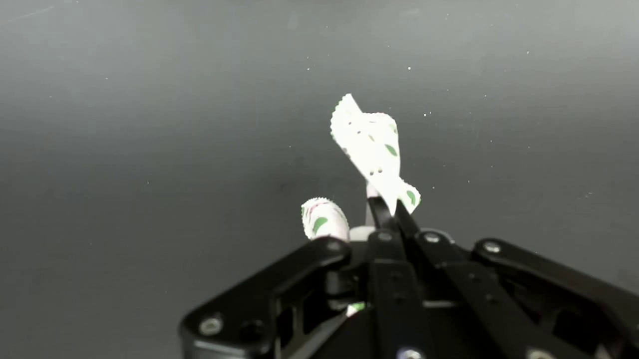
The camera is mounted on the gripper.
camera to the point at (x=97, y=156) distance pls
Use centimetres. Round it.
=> 44 centimetres
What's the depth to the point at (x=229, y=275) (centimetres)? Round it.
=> 48 centimetres
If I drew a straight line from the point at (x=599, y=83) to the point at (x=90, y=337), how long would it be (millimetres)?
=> 732 millimetres
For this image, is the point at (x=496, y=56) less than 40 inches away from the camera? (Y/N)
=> Y
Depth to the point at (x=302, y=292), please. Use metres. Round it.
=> 0.10 metres
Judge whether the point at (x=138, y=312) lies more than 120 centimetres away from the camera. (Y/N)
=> N
